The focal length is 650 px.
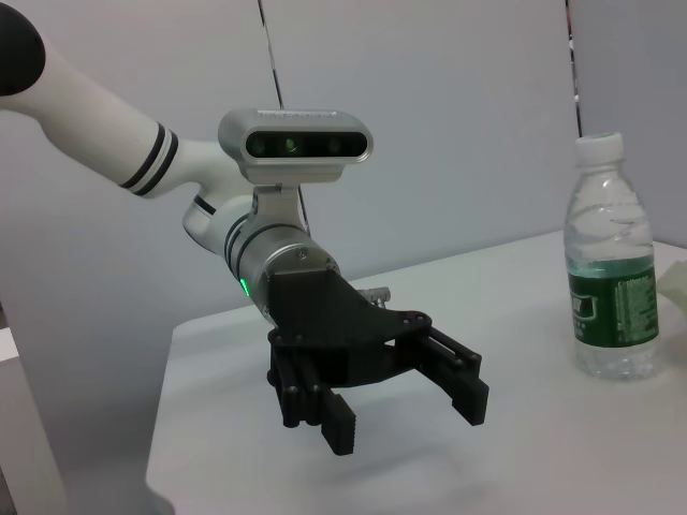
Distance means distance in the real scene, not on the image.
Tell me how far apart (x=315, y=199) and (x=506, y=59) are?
317 mm

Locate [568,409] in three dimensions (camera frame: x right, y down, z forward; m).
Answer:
(0.152, 0.105, 0.458)

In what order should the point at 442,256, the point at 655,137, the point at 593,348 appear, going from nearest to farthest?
the point at 593,348 → the point at 655,137 → the point at 442,256

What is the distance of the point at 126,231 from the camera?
0.825 m

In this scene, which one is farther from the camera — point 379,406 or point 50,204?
point 50,204

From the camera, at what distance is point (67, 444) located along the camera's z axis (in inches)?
34.35

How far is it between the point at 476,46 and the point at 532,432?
585 mm

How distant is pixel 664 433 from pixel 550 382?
4.10 inches

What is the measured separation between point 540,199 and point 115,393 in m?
0.642

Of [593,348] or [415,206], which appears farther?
[415,206]

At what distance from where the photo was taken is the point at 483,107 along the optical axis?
886 millimetres

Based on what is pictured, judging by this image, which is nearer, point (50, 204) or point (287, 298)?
point (287, 298)

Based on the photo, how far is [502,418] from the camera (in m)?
0.462

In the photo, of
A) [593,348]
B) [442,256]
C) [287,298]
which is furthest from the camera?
[442,256]

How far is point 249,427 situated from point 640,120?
0.585m

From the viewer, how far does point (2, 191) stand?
785mm

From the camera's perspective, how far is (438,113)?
876mm

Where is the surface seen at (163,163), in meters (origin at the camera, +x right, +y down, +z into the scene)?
(-0.149, -0.076, 0.518)

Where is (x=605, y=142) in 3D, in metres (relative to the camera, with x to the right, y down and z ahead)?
(0.172, -0.079, 0.442)

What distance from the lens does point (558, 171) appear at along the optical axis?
0.927m

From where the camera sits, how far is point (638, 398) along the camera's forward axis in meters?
0.455

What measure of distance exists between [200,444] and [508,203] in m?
0.580

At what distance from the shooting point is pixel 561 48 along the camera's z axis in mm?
886
